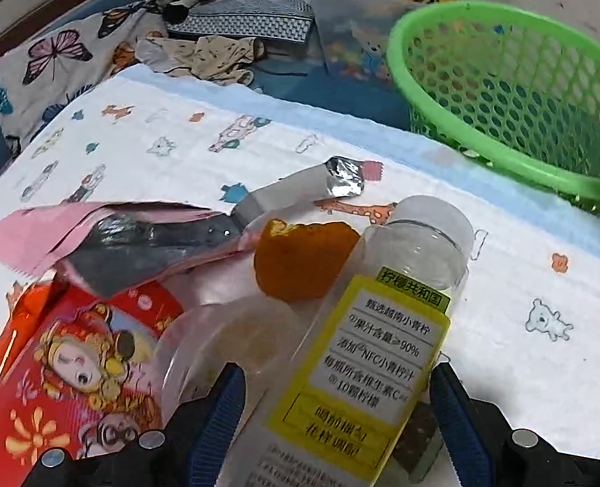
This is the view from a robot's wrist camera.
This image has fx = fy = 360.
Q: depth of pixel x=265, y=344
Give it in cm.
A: Around 11.5 centimetres.
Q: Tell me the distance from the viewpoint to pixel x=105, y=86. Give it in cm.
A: Around 37.0 centimetres.
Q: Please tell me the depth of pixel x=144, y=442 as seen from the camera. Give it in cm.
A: Around 7.0 centimetres.
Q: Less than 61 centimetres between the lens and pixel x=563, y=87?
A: Yes.
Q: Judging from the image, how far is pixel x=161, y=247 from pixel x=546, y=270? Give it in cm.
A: Around 18.4 centimetres.
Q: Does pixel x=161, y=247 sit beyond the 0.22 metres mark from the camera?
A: No.
